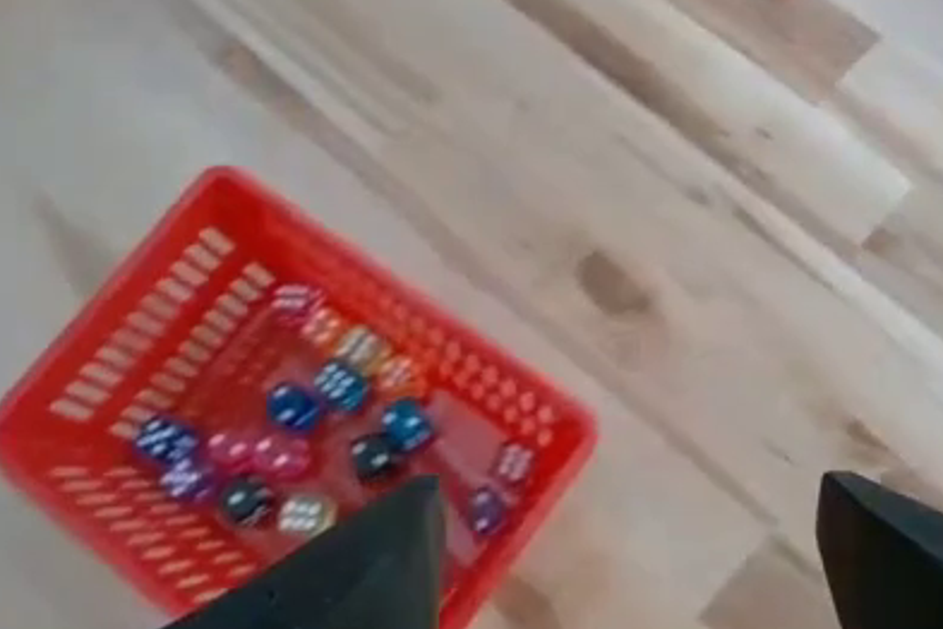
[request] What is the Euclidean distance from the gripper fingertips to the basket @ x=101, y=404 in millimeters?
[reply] About 222 mm.
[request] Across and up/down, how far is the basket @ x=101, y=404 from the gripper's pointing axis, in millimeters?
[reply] Left: 166 mm, down: 46 mm.
